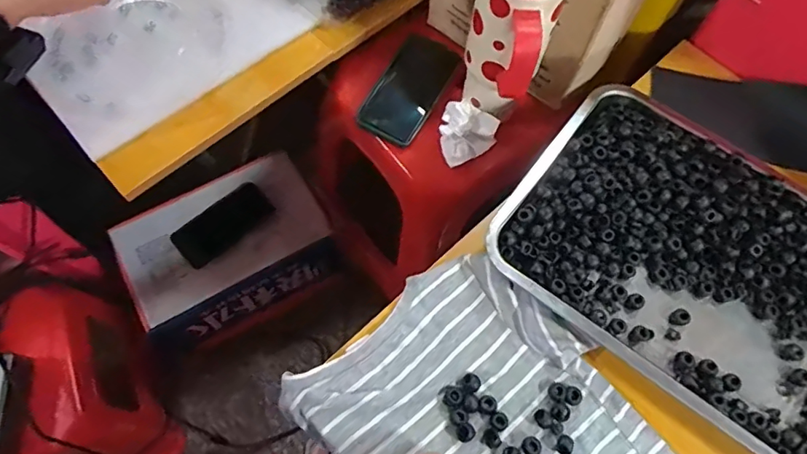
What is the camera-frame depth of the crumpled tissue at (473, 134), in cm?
62.3
